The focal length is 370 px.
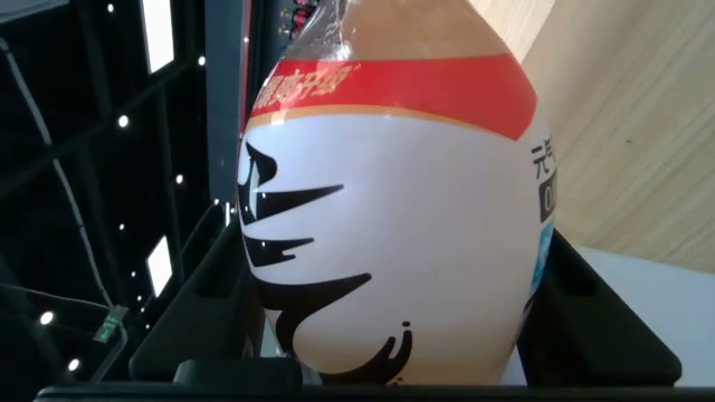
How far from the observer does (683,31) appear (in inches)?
7.72

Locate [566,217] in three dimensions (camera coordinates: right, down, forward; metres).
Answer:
(0.145, 0.011, 0.253)

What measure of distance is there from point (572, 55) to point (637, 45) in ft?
0.239

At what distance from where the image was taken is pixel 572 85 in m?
0.286

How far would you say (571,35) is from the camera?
0.998ft

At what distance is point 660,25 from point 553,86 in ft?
0.331

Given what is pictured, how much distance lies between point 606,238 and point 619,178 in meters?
0.036

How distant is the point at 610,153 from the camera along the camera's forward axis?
0.743ft

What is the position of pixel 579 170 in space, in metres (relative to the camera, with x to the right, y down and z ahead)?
(0.154, -0.021, 0.253)

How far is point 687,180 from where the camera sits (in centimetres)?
17.2

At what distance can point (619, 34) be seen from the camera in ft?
0.807

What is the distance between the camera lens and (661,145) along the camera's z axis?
191mm

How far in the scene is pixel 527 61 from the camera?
0.373 metres

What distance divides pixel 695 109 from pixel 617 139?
4.7 cm

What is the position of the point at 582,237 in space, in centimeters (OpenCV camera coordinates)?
(14.4, 2.3, 23.2)

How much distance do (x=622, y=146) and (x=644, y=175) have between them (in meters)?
0.028

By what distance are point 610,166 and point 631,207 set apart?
0.034 m

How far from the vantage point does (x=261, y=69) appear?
1.943 metres
